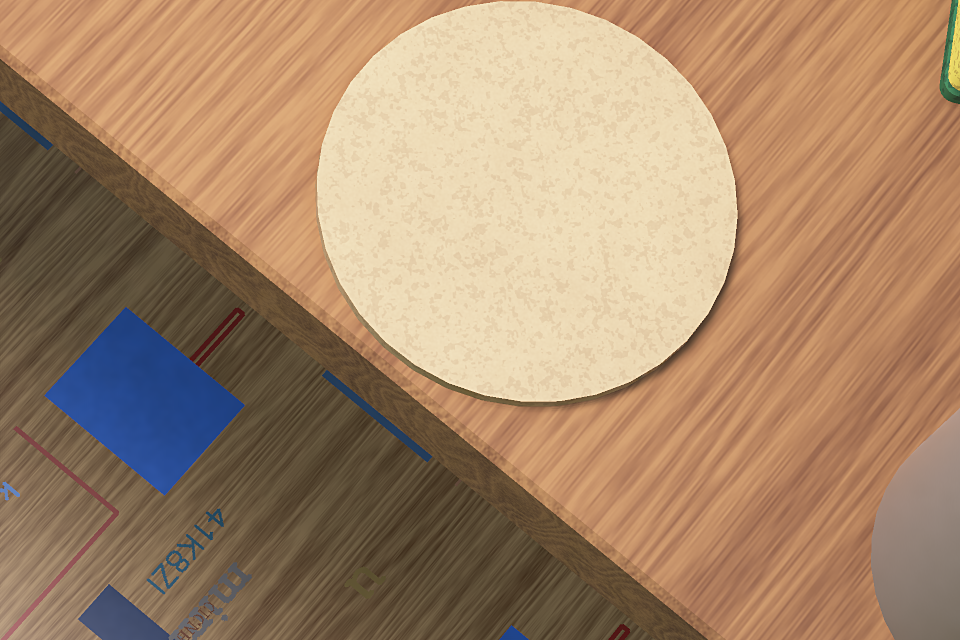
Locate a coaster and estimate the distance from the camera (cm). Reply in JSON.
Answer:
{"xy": [525, 203], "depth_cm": 67.4}

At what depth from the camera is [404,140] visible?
0.674m

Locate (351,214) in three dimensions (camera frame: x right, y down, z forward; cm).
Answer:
(-2.9, -2.4, 66.7)

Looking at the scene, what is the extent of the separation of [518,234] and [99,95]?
0.099 meters

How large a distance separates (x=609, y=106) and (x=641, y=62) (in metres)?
0.014

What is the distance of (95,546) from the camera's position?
1372mm

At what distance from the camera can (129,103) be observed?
0.672 m

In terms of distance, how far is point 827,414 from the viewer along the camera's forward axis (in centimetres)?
67.3

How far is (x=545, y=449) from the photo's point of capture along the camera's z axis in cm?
66.1

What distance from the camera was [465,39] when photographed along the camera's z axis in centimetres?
68.4

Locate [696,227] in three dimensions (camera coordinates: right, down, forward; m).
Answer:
(0.049, -0.021, 0.678)

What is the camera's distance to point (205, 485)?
1388mm

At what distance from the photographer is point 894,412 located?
2.217 ft

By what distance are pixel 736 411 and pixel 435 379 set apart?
0.225 ft
